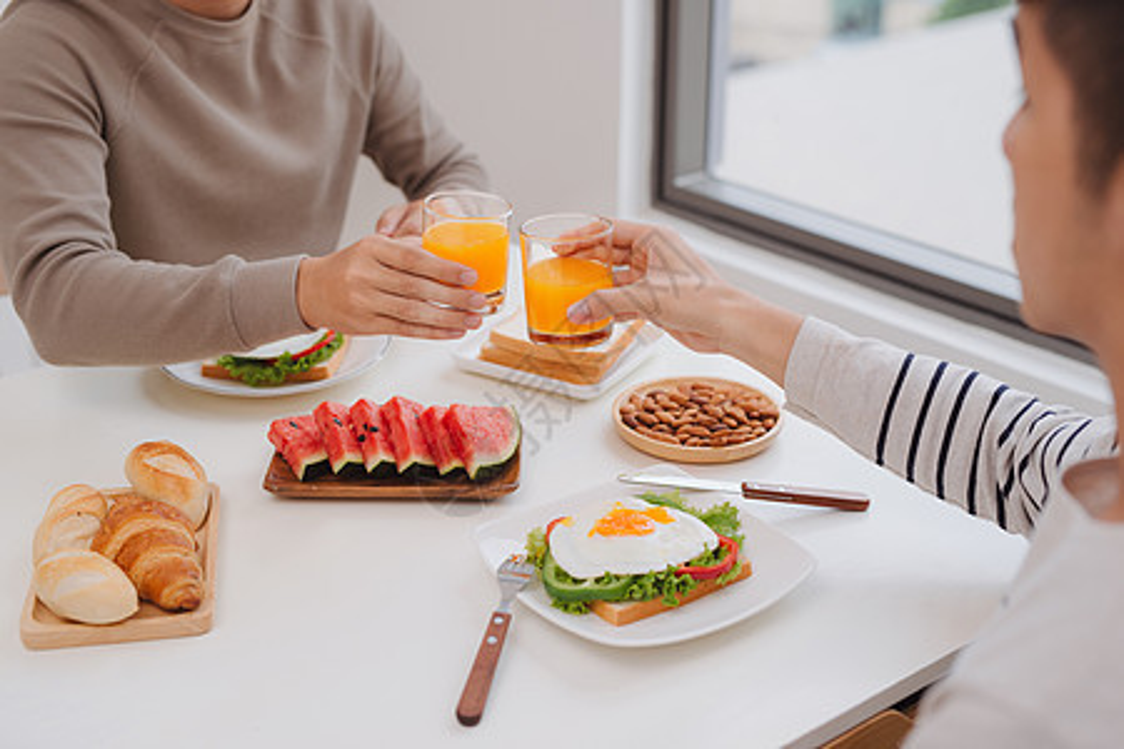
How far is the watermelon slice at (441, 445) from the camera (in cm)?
136.5
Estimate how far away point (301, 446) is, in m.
1.359
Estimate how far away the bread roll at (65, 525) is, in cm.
121.2
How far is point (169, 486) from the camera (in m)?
1.279
